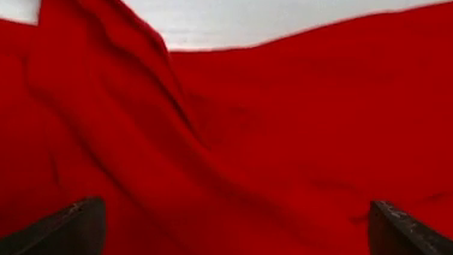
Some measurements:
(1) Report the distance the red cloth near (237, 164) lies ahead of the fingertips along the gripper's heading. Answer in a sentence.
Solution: For the fingertips to be even with the red cloth near (237, 164), the arm must advance 8.0 centimetres.
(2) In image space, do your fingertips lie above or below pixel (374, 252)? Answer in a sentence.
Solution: In the photo, the fingertips are above pixel (374, 252).
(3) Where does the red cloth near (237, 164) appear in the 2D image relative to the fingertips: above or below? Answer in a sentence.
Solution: The red cloth near (237, 164) appears above the fingertips in the 2D image.
